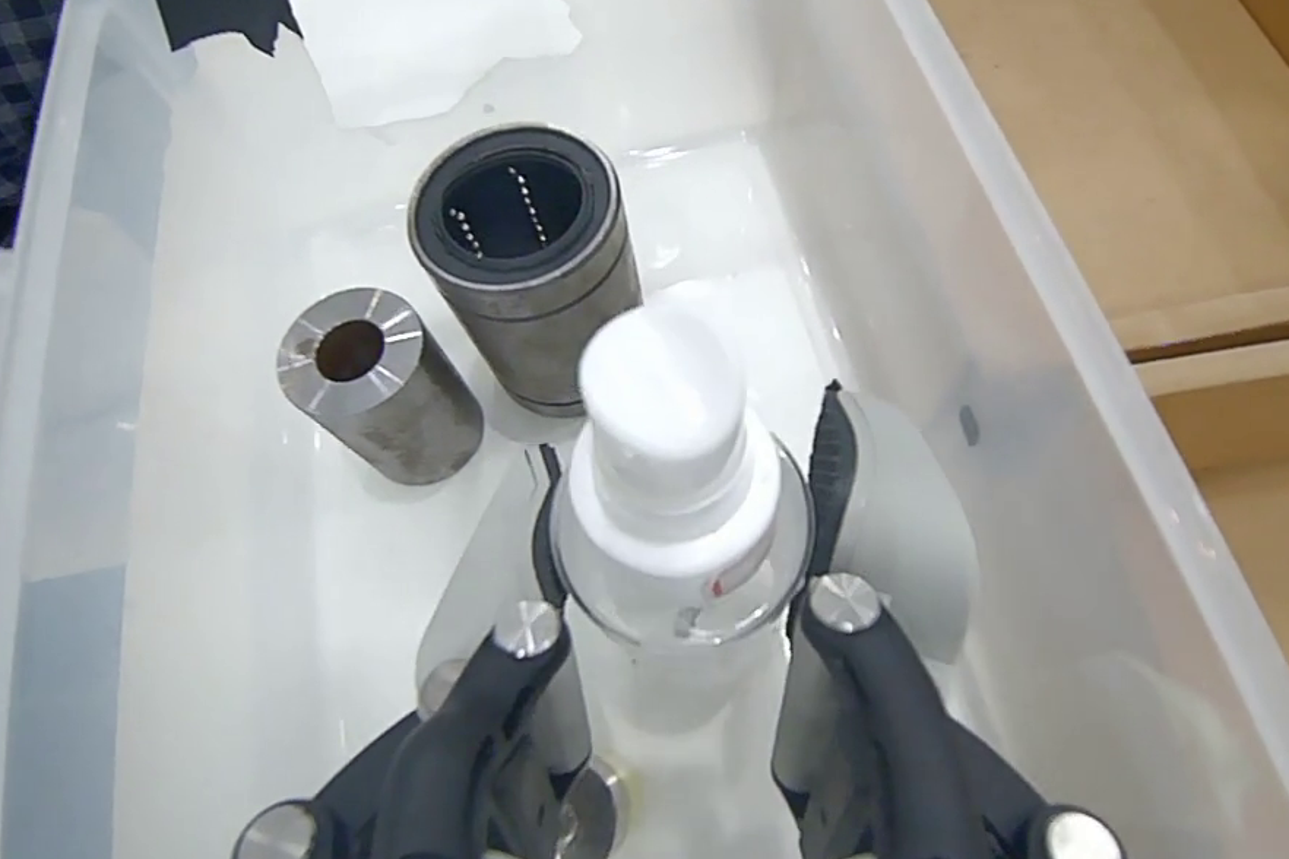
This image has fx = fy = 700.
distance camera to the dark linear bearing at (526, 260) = 16 centimetres
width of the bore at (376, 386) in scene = 3 centimetres
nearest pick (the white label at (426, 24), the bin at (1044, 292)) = the bin
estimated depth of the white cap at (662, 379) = 8 centimetres
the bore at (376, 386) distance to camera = 17 centimetres
